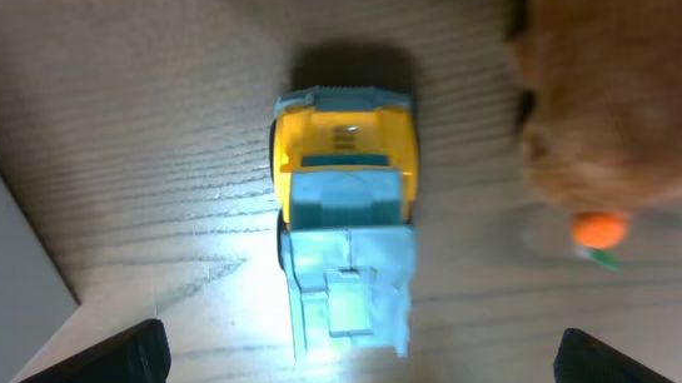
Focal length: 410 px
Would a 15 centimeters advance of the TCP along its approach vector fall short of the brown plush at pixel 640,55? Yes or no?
No.

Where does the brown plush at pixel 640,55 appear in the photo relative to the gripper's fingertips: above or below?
Above.

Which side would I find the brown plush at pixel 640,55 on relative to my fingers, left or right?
Right.

